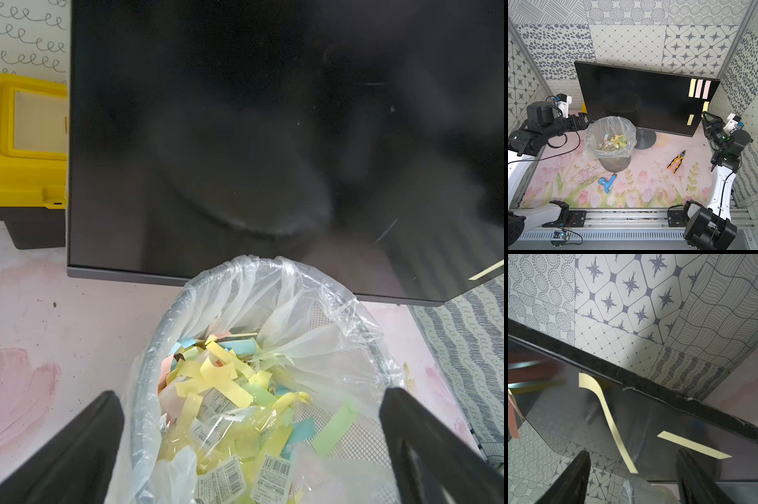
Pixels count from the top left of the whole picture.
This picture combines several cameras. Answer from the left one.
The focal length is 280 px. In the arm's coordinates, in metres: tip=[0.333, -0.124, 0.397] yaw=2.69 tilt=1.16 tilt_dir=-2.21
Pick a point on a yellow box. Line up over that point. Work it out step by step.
Yellow box: at (21, 144)
Where the gripper would land: (137, 458)
Gap right in the picture ≈ -0.209 m
Gap up in the picture ≈ 0.264 m
Picture right, in the arm's axes = (cos(yaw), sin(yaw)) = (cos(2.69), sin(2.69)) = (-0.900, 0.436)
Picture up, in the arm's axes = (-sin(yaw), cos(yaw)) = (-0.436, -0.900)
Move = gap right × picture right + gap up × picture up = -0.209 × (-0.900, 0.436) + 0.264 × (-0.436, -0.900) = (0.073, -0.329) m
Target = tip + move = (0.333, -0.124) + (0.073, -0.329) = (0.406, -0.453) m
Length of the move = √(0.073² + (-0.329)²) = 0.337 m
Lined up already (within 0.02 m)? 0.337 ≥ 0.02, so no
